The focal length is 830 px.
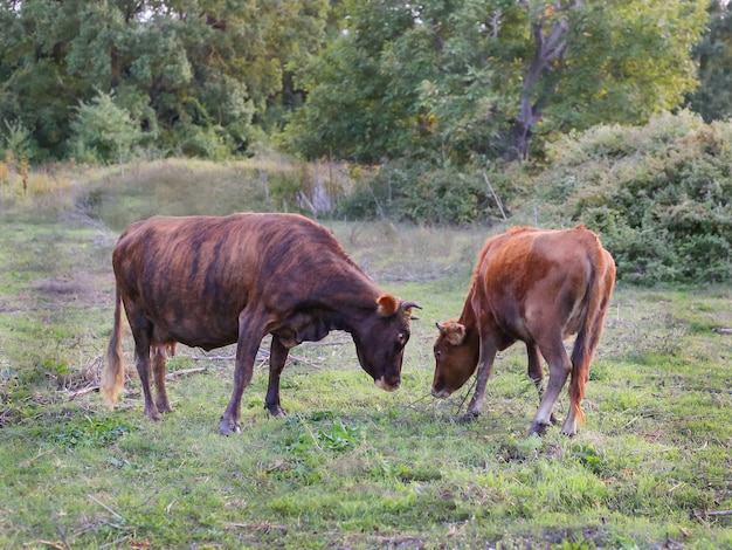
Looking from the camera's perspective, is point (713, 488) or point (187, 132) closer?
point (713, 488)

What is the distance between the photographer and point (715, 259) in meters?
13.4

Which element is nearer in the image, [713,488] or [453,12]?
[713,488]

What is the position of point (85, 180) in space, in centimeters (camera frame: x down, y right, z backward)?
(-288, -858, -2536)

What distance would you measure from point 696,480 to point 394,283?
346 inches

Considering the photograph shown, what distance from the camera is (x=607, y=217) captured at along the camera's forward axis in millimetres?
14359

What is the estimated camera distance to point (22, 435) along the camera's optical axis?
19.2 feet

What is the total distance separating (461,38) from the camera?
23.3 meters

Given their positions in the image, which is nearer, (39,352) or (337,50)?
(39,352)

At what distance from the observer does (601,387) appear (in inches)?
294

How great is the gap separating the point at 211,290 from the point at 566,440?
289 cm

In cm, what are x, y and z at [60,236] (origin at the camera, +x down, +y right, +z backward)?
(-85, -680, -1841)

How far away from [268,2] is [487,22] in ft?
55.2

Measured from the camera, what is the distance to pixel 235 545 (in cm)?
411

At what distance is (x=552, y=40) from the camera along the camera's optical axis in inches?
942

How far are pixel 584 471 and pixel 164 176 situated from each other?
22223 mm

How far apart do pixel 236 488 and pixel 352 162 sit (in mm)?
24028

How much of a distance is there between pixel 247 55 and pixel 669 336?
34012mm

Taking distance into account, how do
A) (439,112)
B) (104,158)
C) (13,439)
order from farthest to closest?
(104,158)
(439,112)
(13,439)

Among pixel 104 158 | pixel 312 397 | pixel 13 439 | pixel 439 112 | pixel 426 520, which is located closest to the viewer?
pixel 426 520

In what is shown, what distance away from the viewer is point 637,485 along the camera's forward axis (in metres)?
4.91

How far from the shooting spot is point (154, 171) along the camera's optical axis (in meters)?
25.9

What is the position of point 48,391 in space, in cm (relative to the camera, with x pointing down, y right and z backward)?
(95, -260, -678)
